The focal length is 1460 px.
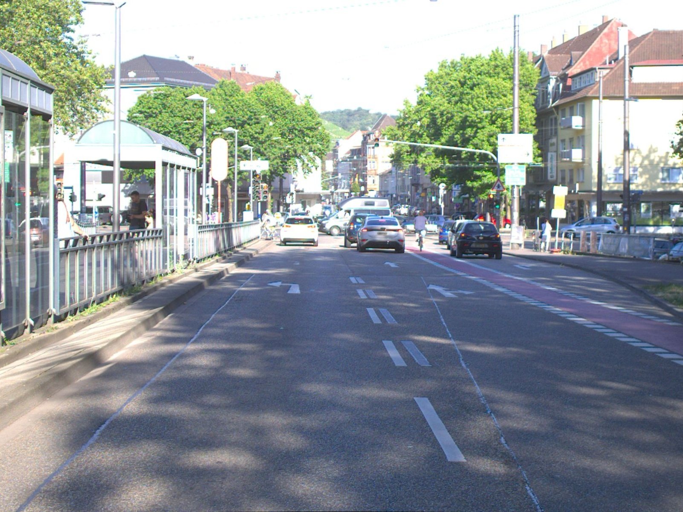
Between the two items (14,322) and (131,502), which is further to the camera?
(14,322)

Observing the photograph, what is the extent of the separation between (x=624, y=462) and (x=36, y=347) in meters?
6.53

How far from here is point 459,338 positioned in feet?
59.7

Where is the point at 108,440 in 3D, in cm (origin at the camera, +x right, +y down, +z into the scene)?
(-157, 123, 984)

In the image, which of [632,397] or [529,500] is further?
[632,397]

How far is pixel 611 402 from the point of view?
12230 millimetres

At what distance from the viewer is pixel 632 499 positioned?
7993mm

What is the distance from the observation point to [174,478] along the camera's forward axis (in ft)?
27.9

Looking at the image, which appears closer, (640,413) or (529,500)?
(529,500)

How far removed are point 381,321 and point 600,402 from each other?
8713mm

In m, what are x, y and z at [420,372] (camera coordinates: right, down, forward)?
(0.77, 1.14, 14.31)

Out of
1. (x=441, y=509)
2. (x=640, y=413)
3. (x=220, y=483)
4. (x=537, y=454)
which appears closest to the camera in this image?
(x=441, y=509)

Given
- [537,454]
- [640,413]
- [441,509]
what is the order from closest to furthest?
[441,509] → [537,454] → [640,413]

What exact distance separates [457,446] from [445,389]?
3197 mm

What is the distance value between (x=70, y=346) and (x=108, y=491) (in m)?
6.89

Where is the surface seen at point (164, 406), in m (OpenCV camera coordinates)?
(-1.42, 1.20, 11.69)

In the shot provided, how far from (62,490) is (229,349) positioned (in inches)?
318

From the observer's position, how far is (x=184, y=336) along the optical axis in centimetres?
1795

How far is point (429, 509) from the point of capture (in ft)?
25.2

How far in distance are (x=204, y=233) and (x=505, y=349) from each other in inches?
741

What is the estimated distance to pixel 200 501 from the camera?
7794mm

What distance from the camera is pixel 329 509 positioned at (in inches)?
304

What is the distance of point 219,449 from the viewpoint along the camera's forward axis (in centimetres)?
958
